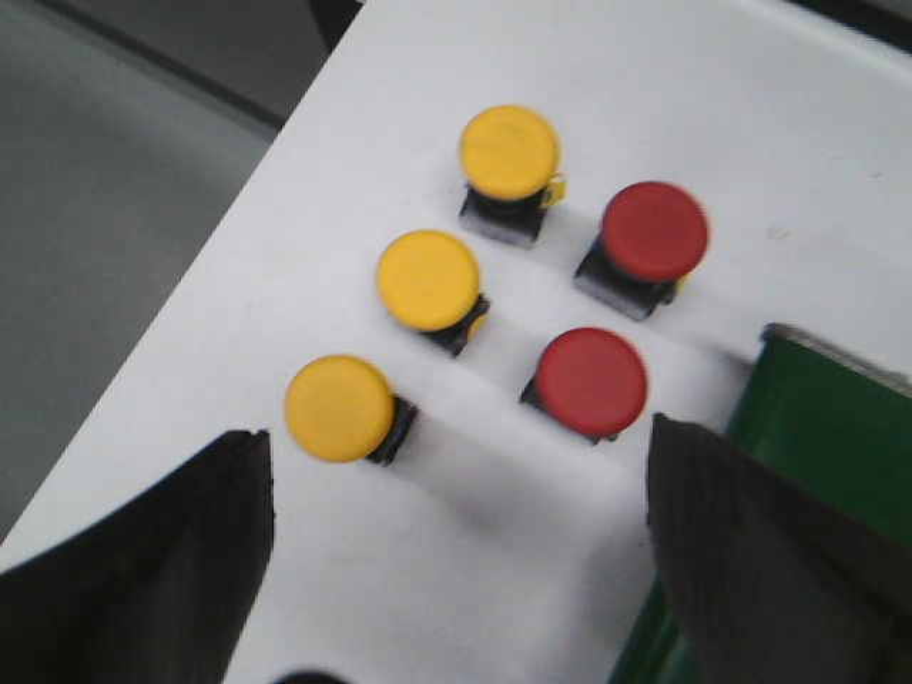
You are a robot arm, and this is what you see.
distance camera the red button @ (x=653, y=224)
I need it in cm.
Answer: About 25.0cm
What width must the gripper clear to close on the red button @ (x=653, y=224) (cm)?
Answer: About 3.7cm
